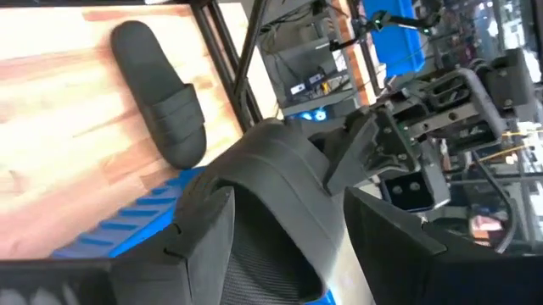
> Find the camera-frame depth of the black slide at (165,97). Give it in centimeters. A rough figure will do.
I'd estimate 47 cm.
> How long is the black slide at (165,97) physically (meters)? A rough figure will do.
0.26 m.
